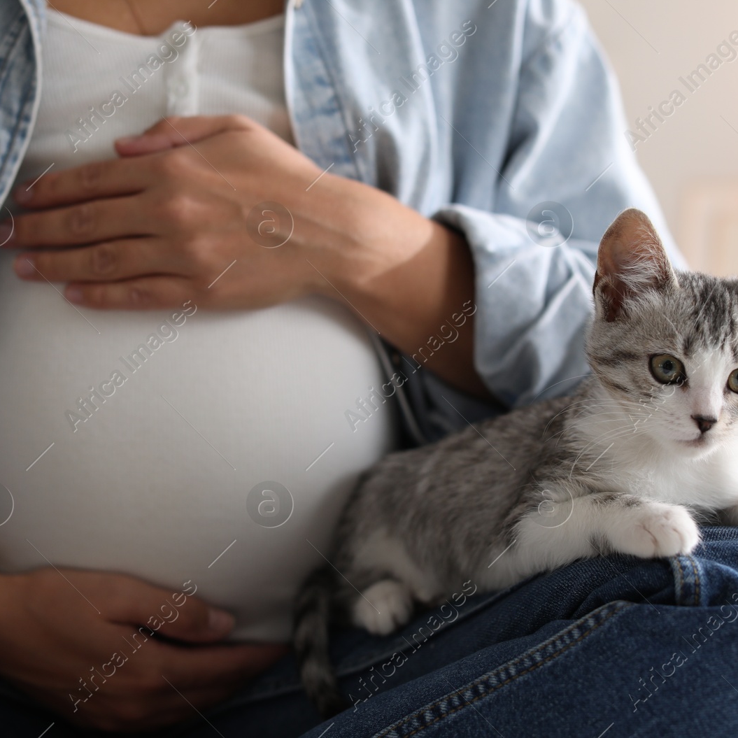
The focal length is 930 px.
Tell me how far into the scene point column 452, row 54 sits, measured from the camera. (Unit: cm) Roughly is fine. Just the number.
56
Checking: how far is the white tank top at column 154, row 383 from the grey and white kitten at column 585, row 456, in cm? Roughly is fine. Just the number.
22
Depth of the white tank top from the viewer, in cm? Roughly is fine. Just the number.
47
If I drew a straight line from point column 3, row 292 to point column 452, row 54, how long would it be, in cm? Roughly is fine. Just the number.
29
Range to the grey and white kitten at column 585, row 456, in cm? Roughly is fine. Just the number.
45
If I drew a straight line from point column 152, row 227 to point column 126, row 135, how long would it be, in cm? Roughly is fine. Just the number.
6
depth from camera for point column 152, row 227
(Unit: cm) Roughly is fine. Just the number.
48
